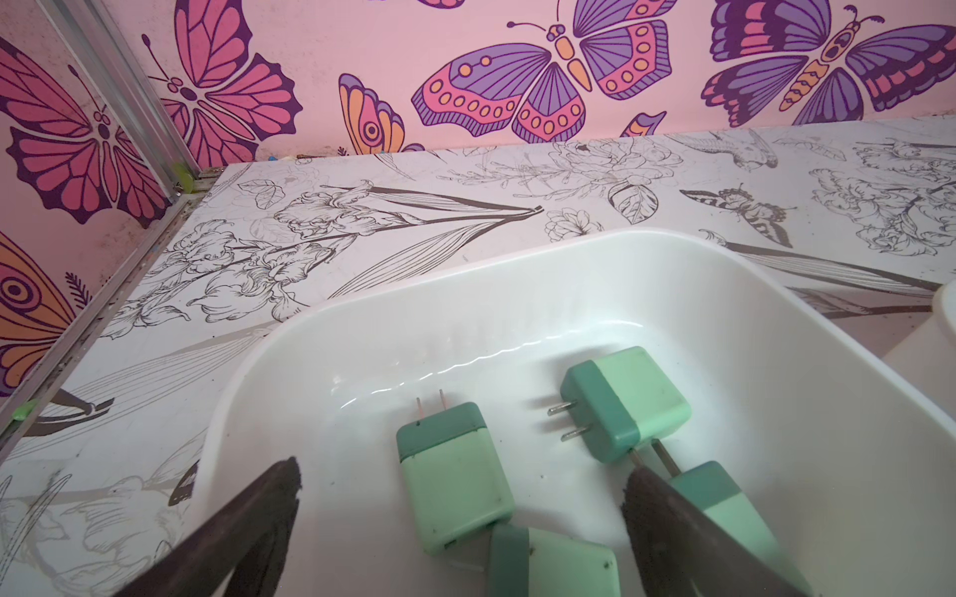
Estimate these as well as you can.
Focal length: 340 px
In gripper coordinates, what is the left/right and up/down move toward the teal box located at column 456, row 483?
0.003 m left, 0.042 m down
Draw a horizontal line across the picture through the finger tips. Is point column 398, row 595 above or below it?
below
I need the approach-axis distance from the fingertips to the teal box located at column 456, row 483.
about 0.029 m
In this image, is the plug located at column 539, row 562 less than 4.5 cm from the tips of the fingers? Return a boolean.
false
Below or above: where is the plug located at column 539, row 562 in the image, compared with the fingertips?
below
